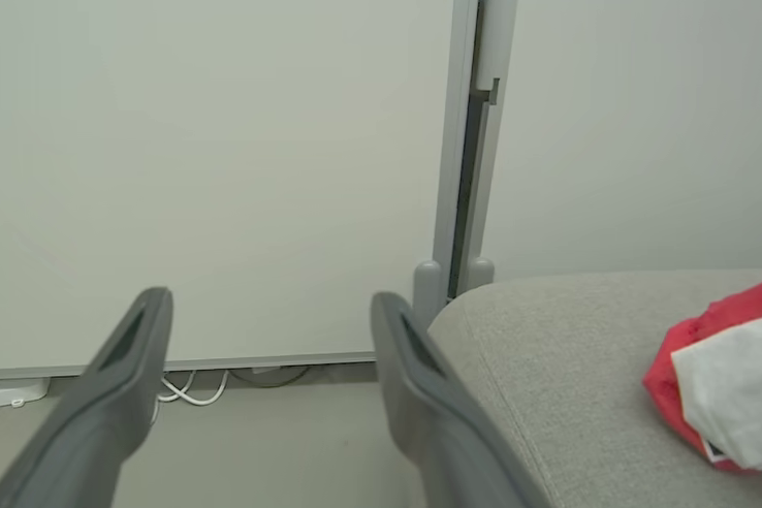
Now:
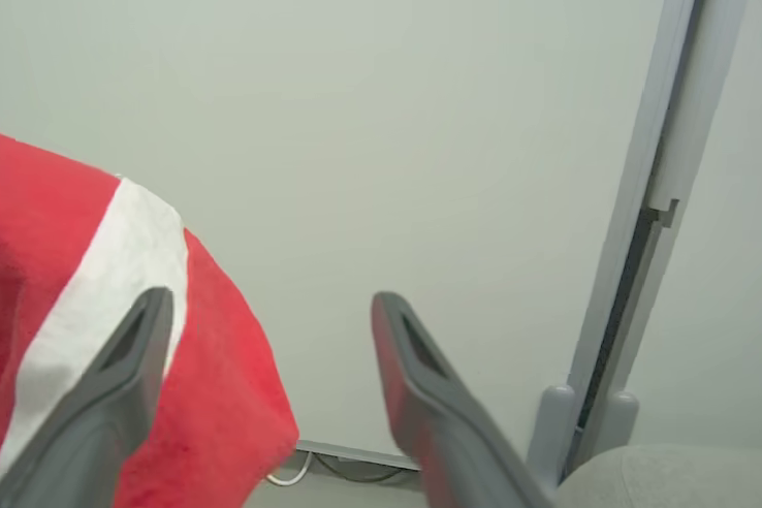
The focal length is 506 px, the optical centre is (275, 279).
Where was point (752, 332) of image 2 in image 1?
[575, 187]
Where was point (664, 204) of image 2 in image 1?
[488, 84]
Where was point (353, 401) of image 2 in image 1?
[252, 313]
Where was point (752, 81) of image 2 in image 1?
out of view
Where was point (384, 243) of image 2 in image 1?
[251, 157]
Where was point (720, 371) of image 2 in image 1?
[555, 225]
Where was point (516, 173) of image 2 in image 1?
[358, 72]
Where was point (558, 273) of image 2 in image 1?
[409, 161]
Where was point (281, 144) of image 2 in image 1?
[133, 72]
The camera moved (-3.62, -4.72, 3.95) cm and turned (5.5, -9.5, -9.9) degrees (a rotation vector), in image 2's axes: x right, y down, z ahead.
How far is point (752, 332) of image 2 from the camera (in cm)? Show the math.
Match in image 1: (575, 187)
Lens distortion: too large to triangulate
Depth by eye ~ 59.7 cm
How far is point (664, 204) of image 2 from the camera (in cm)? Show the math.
Match in image 1: (488, 84)
Lens distortion: too large to triangulate
Depth by eye ~ 57.8 cm
